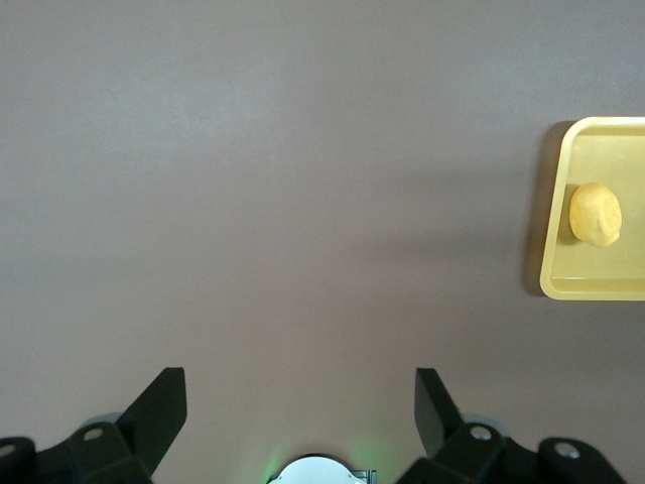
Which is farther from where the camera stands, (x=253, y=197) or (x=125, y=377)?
(x=125, y=377)

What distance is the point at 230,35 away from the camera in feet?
1.700

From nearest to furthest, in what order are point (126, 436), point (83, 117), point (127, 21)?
point (126, 436) → point (127, 21) → point (83, 117)

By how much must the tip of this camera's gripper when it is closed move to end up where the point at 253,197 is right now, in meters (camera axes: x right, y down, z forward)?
(-0.096, -0.135, 0.411)

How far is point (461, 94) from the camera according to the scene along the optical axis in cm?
52.8

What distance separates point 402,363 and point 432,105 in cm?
40.1

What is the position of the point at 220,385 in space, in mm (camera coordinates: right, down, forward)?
(-180, 238, 664)

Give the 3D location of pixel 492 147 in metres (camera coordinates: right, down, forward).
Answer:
(0.234, -0.138, 0.546)

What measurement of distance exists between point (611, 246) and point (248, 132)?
559 millimetres

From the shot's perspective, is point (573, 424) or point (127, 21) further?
point (573, 424)

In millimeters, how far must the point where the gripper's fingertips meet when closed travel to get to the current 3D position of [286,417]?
568

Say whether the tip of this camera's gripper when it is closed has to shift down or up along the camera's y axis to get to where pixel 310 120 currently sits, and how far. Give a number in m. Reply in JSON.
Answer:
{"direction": "up", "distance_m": 0.237}

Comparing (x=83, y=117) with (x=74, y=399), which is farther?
(x=74, y=399)

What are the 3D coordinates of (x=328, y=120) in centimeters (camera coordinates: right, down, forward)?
(0.3, -17.5, 54.3)

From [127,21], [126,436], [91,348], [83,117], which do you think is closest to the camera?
[126,436]

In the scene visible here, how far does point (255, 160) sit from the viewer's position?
56.1 centimetres

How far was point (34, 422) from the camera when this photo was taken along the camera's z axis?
69.8 centimetres

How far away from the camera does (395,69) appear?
1.714 ft

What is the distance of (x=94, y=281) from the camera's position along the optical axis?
0.620m

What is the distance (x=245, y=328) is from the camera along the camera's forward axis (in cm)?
63.3

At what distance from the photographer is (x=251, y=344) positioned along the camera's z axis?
0.640 meters

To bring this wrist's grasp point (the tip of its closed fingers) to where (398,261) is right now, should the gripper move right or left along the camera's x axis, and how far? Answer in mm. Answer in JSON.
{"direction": "right", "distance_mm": 121}

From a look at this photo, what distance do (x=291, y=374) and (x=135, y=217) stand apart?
35.3cm

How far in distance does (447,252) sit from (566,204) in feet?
0.595

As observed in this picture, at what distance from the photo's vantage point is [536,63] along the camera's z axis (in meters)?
0.515

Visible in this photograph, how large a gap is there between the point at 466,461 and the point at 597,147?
0.597 m

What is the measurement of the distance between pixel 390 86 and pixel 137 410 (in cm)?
51.1
